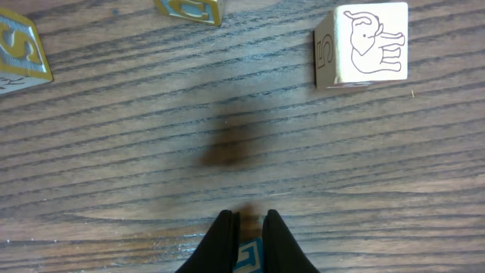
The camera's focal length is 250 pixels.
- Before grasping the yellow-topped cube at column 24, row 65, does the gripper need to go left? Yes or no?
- yes
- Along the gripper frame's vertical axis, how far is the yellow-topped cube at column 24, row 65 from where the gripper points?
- 5.3 centimetres up
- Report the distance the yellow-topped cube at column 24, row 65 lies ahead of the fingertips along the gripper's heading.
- approx. 3.9 centimetres
